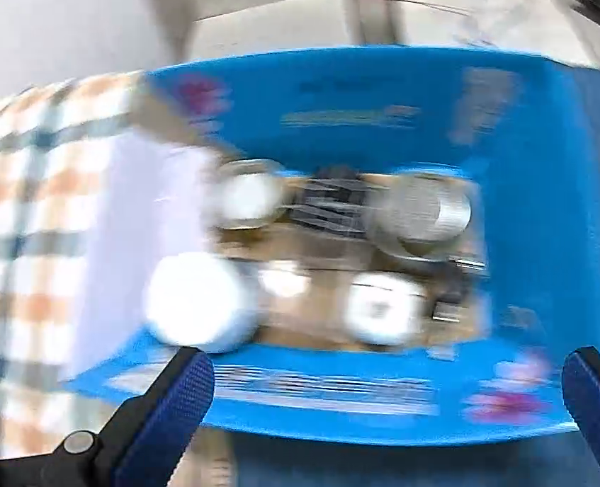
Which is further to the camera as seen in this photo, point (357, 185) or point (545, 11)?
point (545, 11)

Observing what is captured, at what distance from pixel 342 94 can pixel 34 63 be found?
2.345 ft

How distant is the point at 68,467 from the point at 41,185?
0.500 meters

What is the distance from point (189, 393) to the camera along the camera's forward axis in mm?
105

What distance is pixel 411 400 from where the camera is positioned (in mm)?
235

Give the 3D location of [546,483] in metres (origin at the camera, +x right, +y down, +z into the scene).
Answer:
(0.174, 0.186, 0.251)

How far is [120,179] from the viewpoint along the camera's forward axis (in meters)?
0.318

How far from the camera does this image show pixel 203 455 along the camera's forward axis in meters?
0.321

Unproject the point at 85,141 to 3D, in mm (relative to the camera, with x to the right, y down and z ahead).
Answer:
(-267, -117, 474)

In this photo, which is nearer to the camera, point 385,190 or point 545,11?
point 385,190

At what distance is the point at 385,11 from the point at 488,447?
890mm

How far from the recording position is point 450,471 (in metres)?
0.275

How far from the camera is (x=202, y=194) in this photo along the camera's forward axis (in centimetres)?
38.2

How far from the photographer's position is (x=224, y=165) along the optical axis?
389mm

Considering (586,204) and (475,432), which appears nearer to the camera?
(475,432)

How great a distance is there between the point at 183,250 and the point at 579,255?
0.998 feet

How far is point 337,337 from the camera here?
1.080 ft

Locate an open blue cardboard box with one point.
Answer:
(355, 391)
